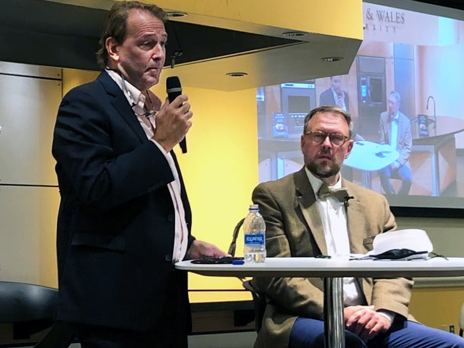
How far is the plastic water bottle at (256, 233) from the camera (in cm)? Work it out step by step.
Edges: (253, 204), (255, 262)
True size ≈ 15.9 cm
Size in pixels = √((255 − 253)² + (262 − 204)²) = 58 px
Focal length ≈ 1040 px
Distance from the camera = focal length × true size / size in pixels = 1040 × 15.9 / 58 = 285.1 cm
